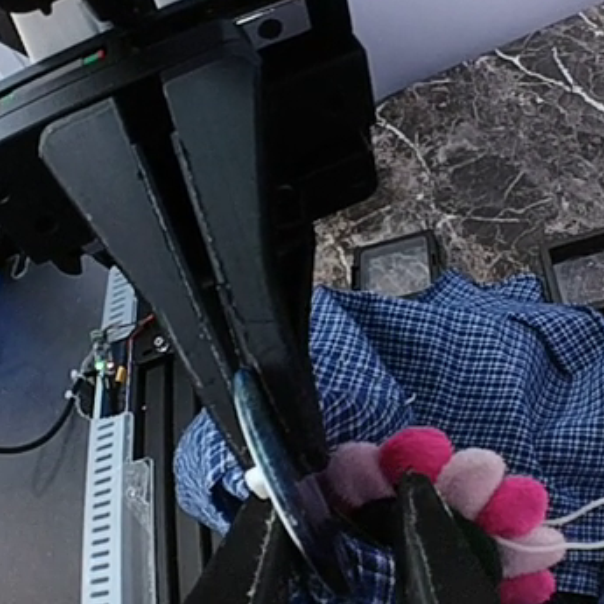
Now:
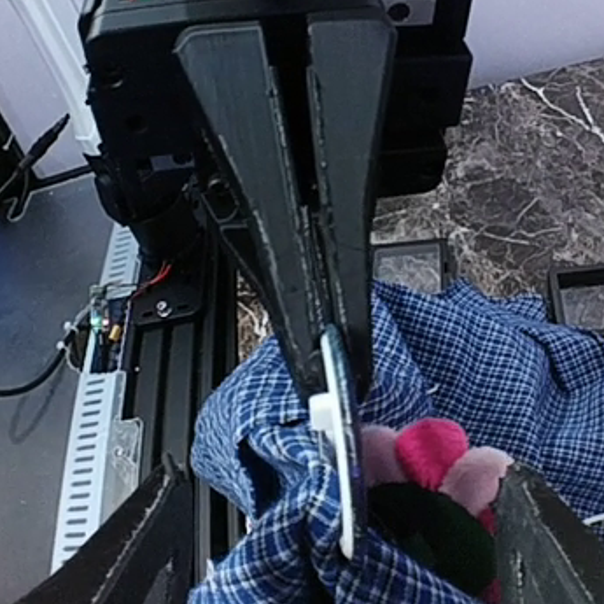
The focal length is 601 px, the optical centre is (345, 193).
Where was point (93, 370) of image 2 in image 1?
[103, 414]
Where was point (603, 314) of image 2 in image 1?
[602, 283]
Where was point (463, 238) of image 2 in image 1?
[450, 226]
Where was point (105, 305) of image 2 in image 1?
[108, 348]
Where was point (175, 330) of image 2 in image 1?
[175, 363]
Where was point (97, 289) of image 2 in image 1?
[98, 334]
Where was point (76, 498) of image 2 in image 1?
[97, 543]
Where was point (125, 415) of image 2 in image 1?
[135, 456]
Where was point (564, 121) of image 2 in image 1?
[543, 86]
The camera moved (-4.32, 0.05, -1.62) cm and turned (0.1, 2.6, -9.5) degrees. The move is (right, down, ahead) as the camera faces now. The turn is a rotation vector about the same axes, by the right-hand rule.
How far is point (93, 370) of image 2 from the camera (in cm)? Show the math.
Match in image 1: (103, 414)
Lens distortion: too large to triangulate
Estimated depth ≈ 48.4 cm
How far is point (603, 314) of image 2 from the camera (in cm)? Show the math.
Match in image 1: (602, 283)
Lens distortion: too large to triangulate
Estimated depth ≈ 41.7 cm
